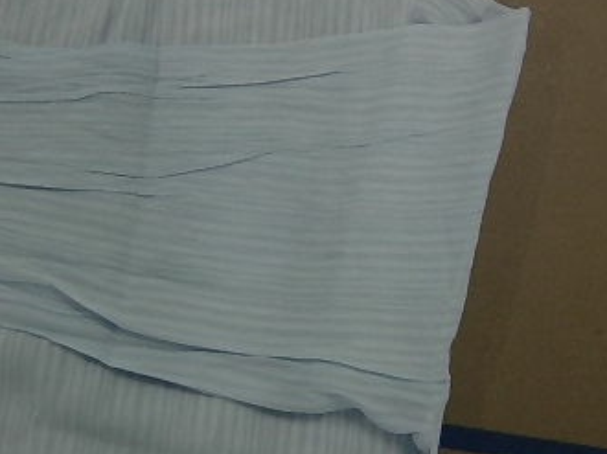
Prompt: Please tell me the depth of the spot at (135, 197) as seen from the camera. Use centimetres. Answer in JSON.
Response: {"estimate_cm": 36.1}

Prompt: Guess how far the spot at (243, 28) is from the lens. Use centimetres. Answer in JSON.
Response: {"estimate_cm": 38.0}

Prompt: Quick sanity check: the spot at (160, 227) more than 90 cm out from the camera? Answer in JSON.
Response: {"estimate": false}

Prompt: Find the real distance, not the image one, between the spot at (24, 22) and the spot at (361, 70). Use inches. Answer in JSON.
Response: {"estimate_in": 6.0}

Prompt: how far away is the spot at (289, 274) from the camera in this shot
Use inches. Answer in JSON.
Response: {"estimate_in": 14.1}

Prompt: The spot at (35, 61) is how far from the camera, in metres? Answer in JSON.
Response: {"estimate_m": 0.367}

